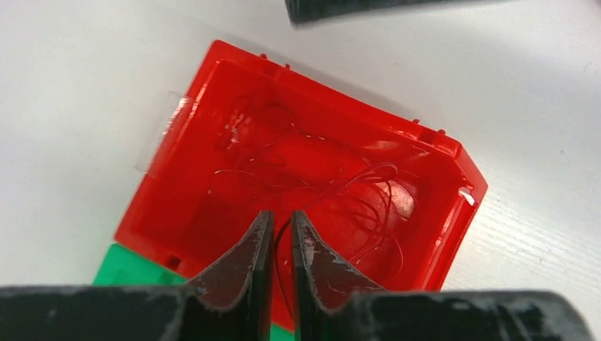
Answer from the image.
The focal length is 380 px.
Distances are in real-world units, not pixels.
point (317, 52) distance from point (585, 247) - 229 millimeters
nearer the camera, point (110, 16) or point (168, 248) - point (168, 248)
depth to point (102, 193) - 270 millimeters
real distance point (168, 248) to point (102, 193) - 116 millimeters
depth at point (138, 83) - 276 millimeters
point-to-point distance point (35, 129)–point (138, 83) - 87 millimeters
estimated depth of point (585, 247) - 260 millimeters
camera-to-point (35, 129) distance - 276 millimeters
